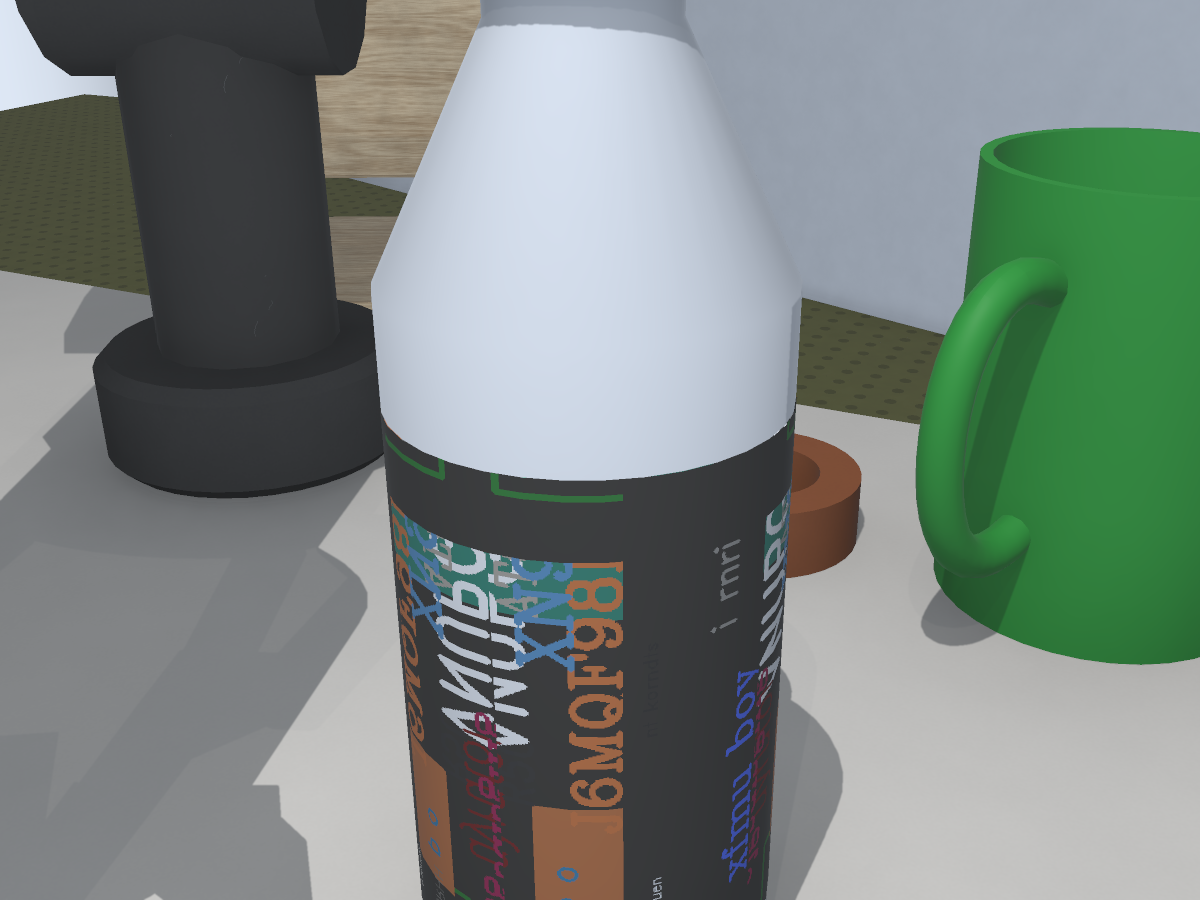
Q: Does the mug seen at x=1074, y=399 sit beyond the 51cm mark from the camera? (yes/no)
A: no
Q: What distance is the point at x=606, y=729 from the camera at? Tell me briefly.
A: Around 17.5cm.
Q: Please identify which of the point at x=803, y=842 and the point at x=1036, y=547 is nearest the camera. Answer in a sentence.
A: The point at x=803, y=842 is in front.
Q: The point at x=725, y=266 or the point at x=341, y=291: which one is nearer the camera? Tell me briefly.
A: The point at x=725, y=266, I think.
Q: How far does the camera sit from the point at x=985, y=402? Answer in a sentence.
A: It's about 30.2cm away.
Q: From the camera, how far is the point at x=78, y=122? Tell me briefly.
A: Approximately 515.1cm.
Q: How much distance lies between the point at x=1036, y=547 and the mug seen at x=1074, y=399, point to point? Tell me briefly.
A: Around 3.8cm, point to point.
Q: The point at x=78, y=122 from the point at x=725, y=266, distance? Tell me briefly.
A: Around 556.4cm.
